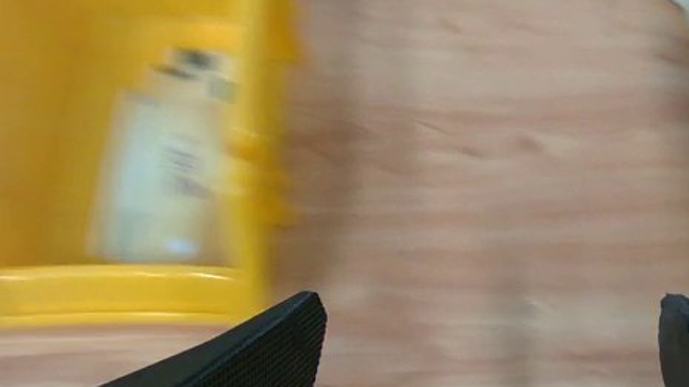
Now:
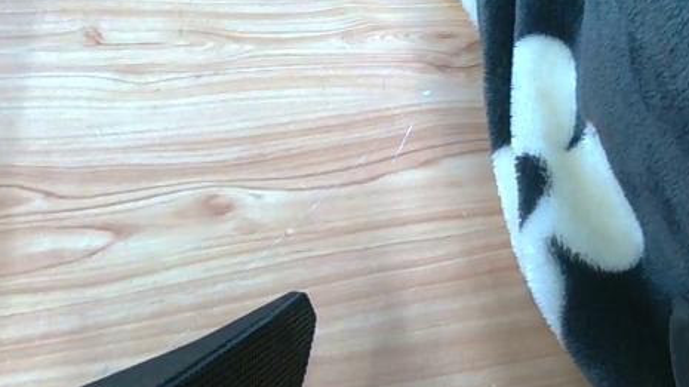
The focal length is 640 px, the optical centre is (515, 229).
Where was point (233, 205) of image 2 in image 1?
[538, 143]
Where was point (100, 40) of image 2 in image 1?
[455, 29]
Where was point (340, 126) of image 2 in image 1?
[603, 97]
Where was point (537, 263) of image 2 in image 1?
out of view
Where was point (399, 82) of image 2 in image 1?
[641, 69]
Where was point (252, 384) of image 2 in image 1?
on the gripper
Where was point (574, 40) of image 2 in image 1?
out of view
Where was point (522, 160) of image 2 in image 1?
out of view
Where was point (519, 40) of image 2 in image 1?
out of view
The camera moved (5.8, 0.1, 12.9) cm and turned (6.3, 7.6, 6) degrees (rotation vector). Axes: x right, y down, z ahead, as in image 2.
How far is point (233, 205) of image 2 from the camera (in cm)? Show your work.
Match in image 1: (538, 143)
Lens distortion: small
Without the rotation = (538, 143) rotated by (-6.3, -7.6, -6) degrees = (448, 216)
Parallax in x = 448 - 233 = 215 px
Pixels from centre = 448 - 515 = -67 px
Depth = (focal length · move right - pixels from centre · move ahead) / parallax = (640 · 5.8 - (-67) · 12.9) / 215 = (3712 - (-864.3)) / 215 = 4576.3 / 215 = 21.3 cm
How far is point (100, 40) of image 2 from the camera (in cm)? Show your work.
Match in image 1: (455, 29)
Lens distortion: small
Without the rotation = (455, 29) rotated by (-6.3, -7.6, -6) degrees = (354, 112)
Parallax in x = 354 - 100 = 254 px
Pixels from centre = 354 - 515 = -161 px
Depth = (focal length · move right - pixels from centre · move ahead) / parallax = (640 · 5.8 - (-161) · 12.9) / 254 = (3712 - (-2076.9)) / 254 = 5788.9 / 254 = 22.8 cm
